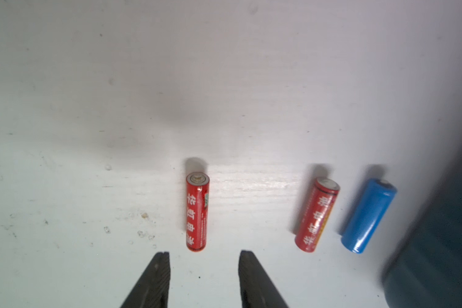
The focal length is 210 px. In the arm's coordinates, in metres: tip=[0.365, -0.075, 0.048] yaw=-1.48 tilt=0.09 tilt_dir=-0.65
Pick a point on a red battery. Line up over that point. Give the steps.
Red battery: at (324, 190)
Spot straight below the gripper: (204, 216)
Gap right in the image ≈ 0.069 m
Gap up in the image ≈ 0.015 m
Image right, in the arm's axes = (cos(yaw), sin(yaw)) = (cos(-1.48), sin(-1.48)) = (0.091, -0.996)
Image up, in the arm's axes = (-sin(yaw), cos(yaw)) = (0.996, 0.091)
Move = gap right × image right + gap up × image up = 0.069 × (0.091, -0.996) + 0.015 × (0.996, 0.091) = (0.021, -0.067) m
Target = tip + move = (0.365, -0.075) + (0.021, -0.067) = (0.386, -0.142) m
Length of the move = √(0.021² + (-0.067)²) = 0.070 m
Lined up before the move (within 0.02 m)? 0.070 ≥ 0.02, so no
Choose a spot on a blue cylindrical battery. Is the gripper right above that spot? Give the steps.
Blue cylindrical battery: at (379, 191)
Spot straight below the gripper: (204, 216)
Gap right in the image ≈ 0.104 m
Gap up in the image ≈ 0.013 m
Image right, in the arm's axes = (cos(yaw), sin(yaw)) = (cos(-1.48), sin(-1.48)) = (0.091, -0.996)
Image up, in the arm's axes = (-sin(yaw), cos(yaw)) = (0.996, 0.091)
Move = gap right × image right + gap up × image up = 0.104 × (0.091, -0.996) + 0.013 × (0.996, 0.091) = (0.022, -0.102) m
Target = tip + move = (0.365, -0.075) + (0.022, -0.102) = (0.387, -0.177) m
Length of the move = √(0.022² + (-0.102)²) = 0.104 m
Lined up (within 0.02 m)? 0.104 ≥ 0.02, so no
